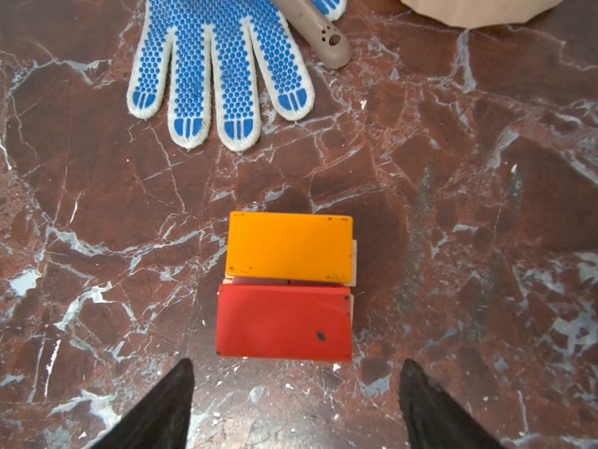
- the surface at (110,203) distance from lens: 0.170 meters
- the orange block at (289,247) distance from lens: 0.116 meters
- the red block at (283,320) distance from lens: 0.110 meters
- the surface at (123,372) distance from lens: 0.153 meters
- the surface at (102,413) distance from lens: 0.150 meters
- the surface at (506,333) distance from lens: 0.149 meters
